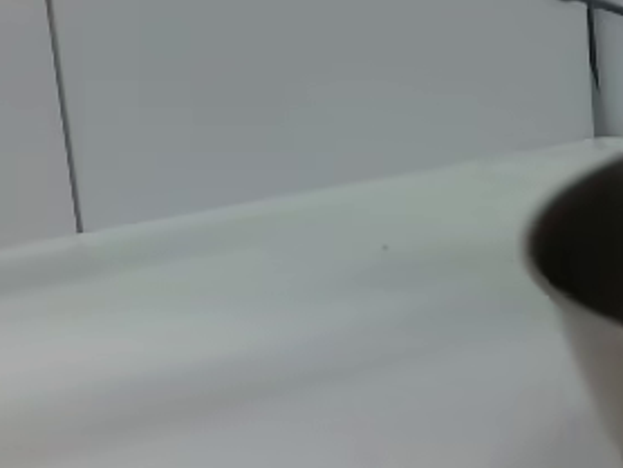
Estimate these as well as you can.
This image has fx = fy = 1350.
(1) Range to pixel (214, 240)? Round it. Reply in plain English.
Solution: Pixel (214, 240) lies at roughly 32in from the camera.
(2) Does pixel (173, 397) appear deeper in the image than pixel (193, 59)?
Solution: nope
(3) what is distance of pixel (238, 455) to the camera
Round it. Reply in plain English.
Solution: From the viewpoint of this photo, pixel (238, 455) is 20in away.
